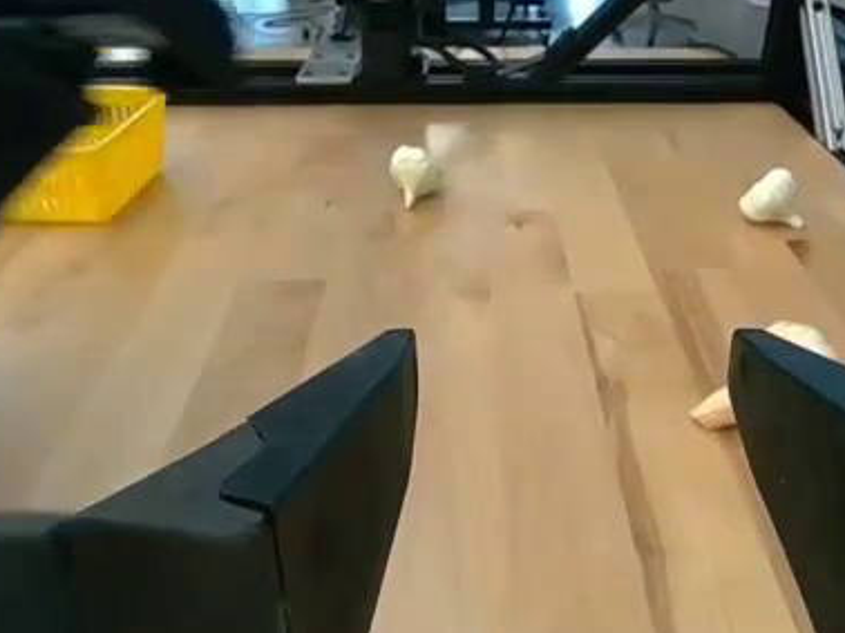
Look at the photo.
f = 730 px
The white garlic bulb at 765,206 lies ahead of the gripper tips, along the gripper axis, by 35.6 centimetres.
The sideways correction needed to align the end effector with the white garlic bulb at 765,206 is 15.4 centimetres right.
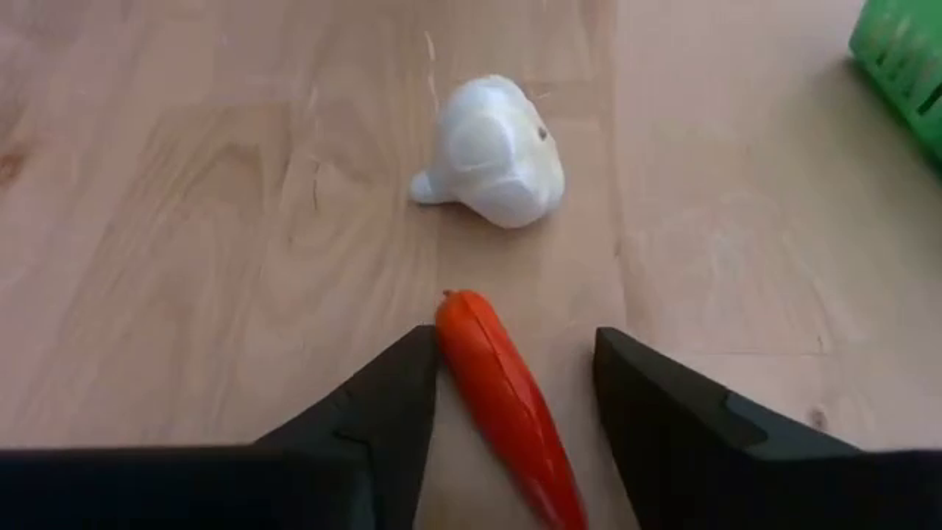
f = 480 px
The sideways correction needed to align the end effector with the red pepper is 0.6 centimetres left.
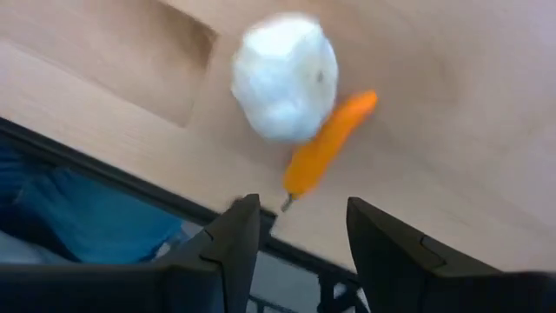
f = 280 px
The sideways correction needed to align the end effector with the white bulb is 0.9 centimetres left.
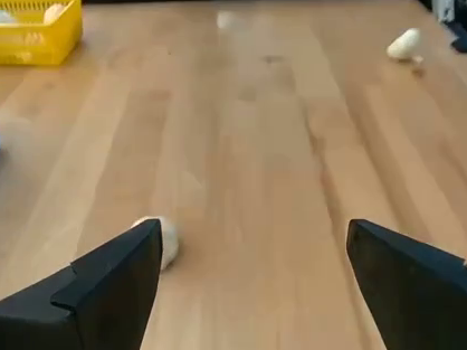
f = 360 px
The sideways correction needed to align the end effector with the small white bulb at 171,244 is 4.6 centimetres left.
